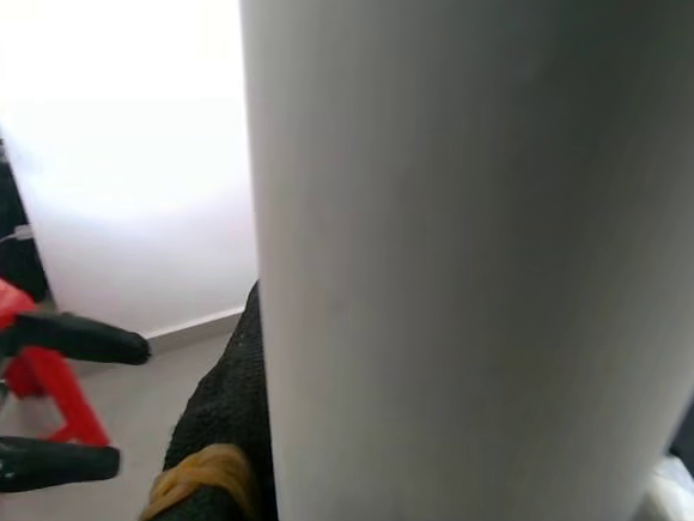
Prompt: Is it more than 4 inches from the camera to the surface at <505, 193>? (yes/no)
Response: No

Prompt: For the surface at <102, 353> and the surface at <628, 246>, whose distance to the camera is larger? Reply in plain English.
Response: The surface at <102, 353> lies farther out.

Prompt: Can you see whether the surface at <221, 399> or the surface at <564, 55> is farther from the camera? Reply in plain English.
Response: I think the surface at <221, 399>.

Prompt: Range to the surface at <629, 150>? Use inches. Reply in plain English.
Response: I'd say 1.6 inches.

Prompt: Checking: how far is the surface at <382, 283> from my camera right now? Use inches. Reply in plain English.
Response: Maybe 1.9 inches.

